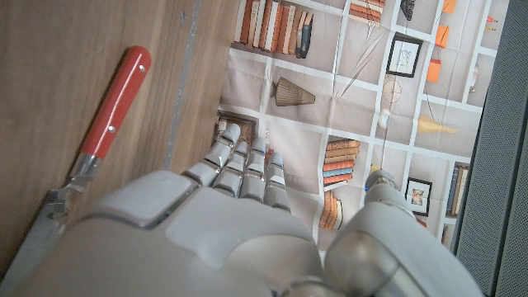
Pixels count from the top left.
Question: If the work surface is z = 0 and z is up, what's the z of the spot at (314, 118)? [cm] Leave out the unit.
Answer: 28.3

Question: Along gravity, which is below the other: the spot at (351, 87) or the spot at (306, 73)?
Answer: spot at (306, 73)

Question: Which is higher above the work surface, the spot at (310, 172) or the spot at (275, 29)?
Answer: spot at (310, 172)

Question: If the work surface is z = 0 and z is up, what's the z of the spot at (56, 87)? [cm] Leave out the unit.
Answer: 0.0

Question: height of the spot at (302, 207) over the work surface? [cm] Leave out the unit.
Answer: 30.4

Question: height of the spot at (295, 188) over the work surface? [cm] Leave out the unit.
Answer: 27.2

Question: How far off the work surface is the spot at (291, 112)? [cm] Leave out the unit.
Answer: 21.0

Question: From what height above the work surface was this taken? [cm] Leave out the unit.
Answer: 11.2

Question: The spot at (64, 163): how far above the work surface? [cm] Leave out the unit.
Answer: 0.0

